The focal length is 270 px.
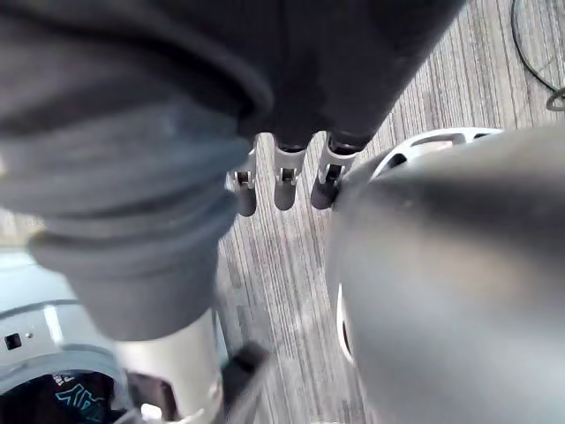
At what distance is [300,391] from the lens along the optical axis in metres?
0.66

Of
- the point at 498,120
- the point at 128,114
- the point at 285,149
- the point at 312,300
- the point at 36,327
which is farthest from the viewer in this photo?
the point at 312,300

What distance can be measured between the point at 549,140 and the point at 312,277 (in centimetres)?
58.0

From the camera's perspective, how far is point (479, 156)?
0.05 metres

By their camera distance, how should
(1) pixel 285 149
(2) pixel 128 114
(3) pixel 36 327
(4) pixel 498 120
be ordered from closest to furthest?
(2) pixel 128 114
(1) pixel 285 149
(3) pixel 36 327
(4) pixel 498 120

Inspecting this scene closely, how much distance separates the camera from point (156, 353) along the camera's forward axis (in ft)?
0.22

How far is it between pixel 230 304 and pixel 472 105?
663 millimetres

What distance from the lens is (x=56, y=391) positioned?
35.6cm

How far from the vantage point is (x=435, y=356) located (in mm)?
44

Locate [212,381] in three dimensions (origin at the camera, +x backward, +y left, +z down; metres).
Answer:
(-0.080, 0.019, 0.048)

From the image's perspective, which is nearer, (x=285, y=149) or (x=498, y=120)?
(x=285, y=149)

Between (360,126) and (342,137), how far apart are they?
0.47 inches

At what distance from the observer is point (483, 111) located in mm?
466

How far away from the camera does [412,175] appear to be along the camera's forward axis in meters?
0.09

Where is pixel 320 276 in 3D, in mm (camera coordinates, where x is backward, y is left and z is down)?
(-599, -102, 122)

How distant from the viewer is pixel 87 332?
1.242 ft

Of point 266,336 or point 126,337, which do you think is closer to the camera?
point 126,337

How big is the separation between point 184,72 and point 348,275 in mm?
80

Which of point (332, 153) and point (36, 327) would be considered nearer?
point (332, 153)

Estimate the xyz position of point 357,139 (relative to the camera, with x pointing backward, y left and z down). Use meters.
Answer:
(-0.103, -0.032, -0.032)

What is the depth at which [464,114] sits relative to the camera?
475mm

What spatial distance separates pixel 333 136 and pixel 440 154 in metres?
0.04

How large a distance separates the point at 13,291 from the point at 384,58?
1.430 feet
